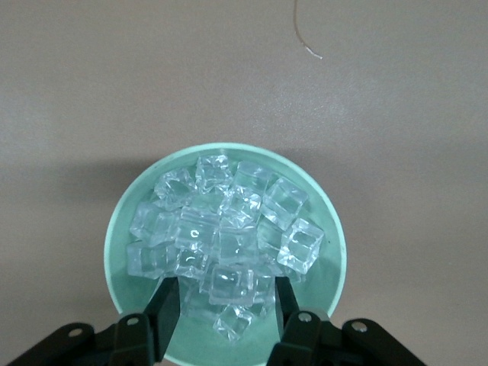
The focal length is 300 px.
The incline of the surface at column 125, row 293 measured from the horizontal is 71 degrees.
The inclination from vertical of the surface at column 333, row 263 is 31 degrees.
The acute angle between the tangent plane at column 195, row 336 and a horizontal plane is 40 degrees.
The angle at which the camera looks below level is 82 degrees.
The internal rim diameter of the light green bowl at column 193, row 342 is 12.5cm.
